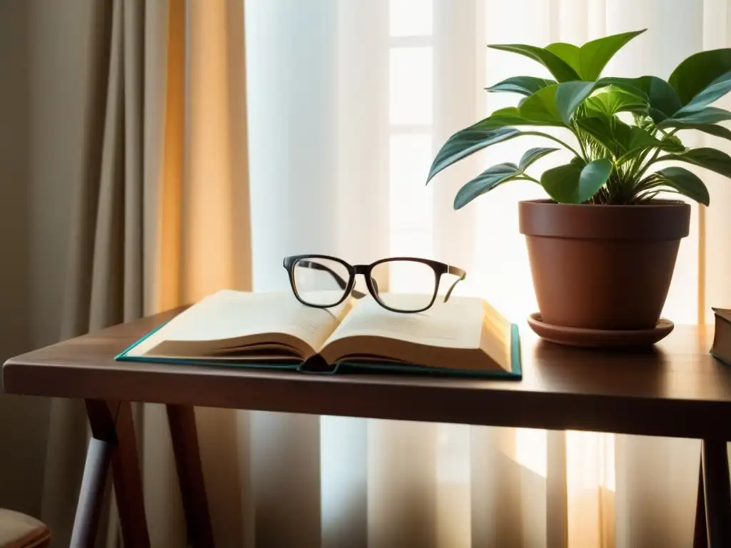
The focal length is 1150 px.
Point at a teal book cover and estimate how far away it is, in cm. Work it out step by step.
Position in the image: (345, 364)
Edge pixels: (115, 359), (521, 367)
Span in pixels = sqrt((521 - 115)^2 + (367 - 359)^2) = 406 px
Real span ≈ 31.1 cm
Depth = focal length * real span / span in pixels = 1150 * 31.1 / 406 = 88.1 cm
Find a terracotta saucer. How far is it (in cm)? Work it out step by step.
Position in the image: (600, 334)
Edge pixels: (530, 328), (667, 335)
Span in pixels = sqrt((667 - 530)^2 + (335 - 328)^2) = 137 px
Real span ≈ 11.1 cm
Depth = focal length * real span / span in pixels = 1150 * 11.1 / 137 = 93.2 cm
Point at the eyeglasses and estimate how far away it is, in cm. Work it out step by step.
Position in the image: (341, 280)
Edge pixels: (290, 278), (461, 280)
Span in pixels = sqrt((461 - 290)^2 + (280 - 278)^2) = 171 px
Real span ≈ 15.7 cm
Depth = focal length * real span / span in pixels = 1150 * 15.7 / 171 = 105.6 cm
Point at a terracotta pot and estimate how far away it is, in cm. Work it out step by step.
Position in the image: (603, 260)
Edge pixels: (531, 265), (676, 255)
Span in pixels = sqrt((676 - 531)^2 + (265 - 255)^2) = 145 px
Real span ≈ 11.8 cm
Depth = focal length * real span / span in pixels = 1150 * 11.8 / 145 = 93.6 cm
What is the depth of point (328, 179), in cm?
122.8
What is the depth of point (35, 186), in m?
1.37
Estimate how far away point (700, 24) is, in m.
1.13
